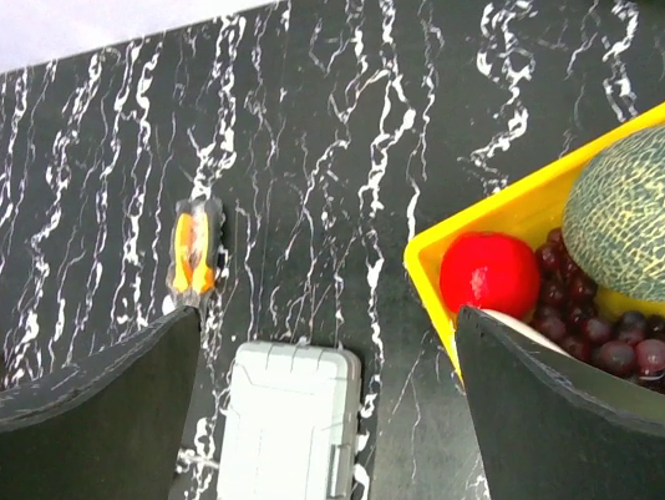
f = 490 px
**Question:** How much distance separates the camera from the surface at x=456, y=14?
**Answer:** 50.6 cm

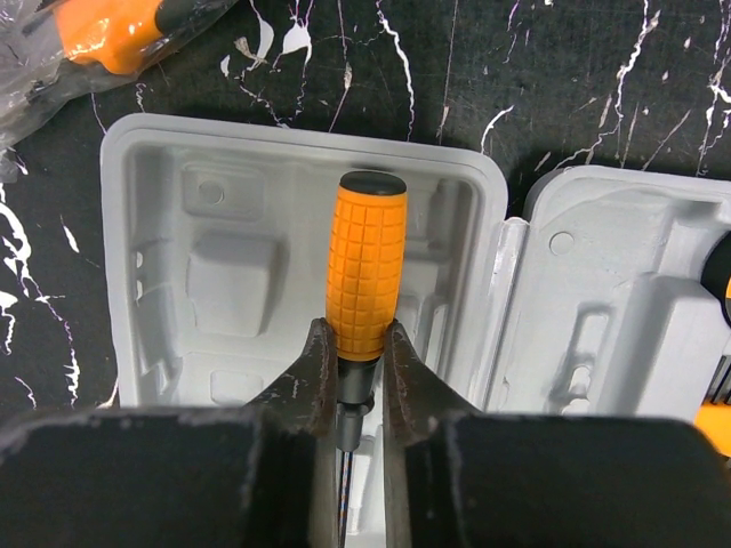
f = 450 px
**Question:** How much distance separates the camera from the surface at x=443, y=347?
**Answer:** 15.8 cm

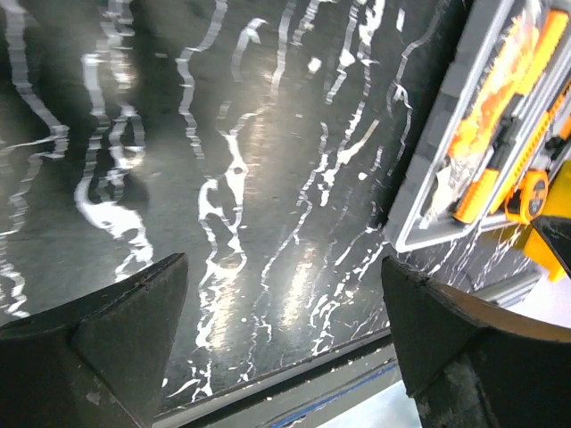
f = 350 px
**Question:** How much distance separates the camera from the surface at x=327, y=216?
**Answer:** 24.4 cm

